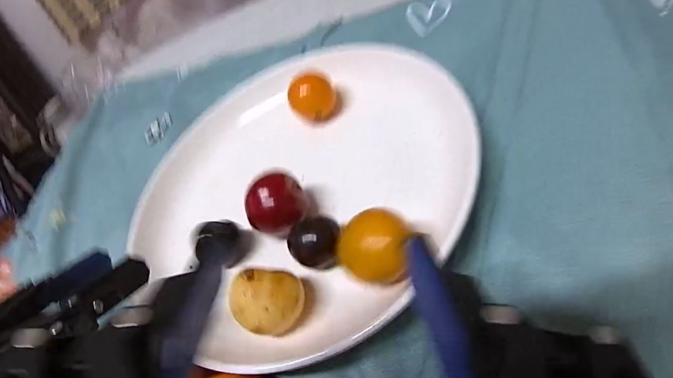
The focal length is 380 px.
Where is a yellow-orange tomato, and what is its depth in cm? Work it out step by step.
Position in the image: (311, 96)
Edges: (294, 78), (331, 115)
Size in the image = √((331 − 294)² + (115 − 78)²) = 52 px
Real size ≈ 4.1 cm
Distance = focal length × real size ÷ size in the image = 380 × 4.1 ÷ 52 = 30.0 cm
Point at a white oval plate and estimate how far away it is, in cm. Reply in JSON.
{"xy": [400, 145], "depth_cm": 24.6}
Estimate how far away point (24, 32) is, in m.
1.23
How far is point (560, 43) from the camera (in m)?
0.22
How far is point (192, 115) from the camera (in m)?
0.41
